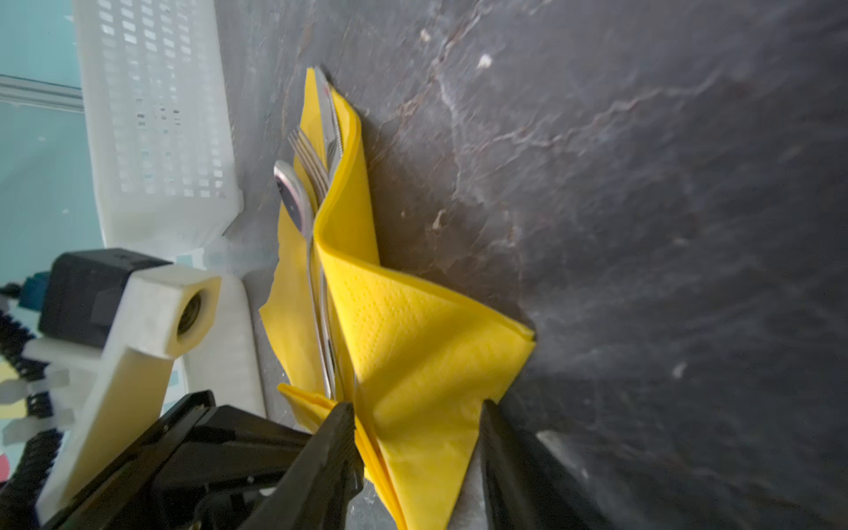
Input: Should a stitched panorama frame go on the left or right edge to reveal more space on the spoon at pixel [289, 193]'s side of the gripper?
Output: left
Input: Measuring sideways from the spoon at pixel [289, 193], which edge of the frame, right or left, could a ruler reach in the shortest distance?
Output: left
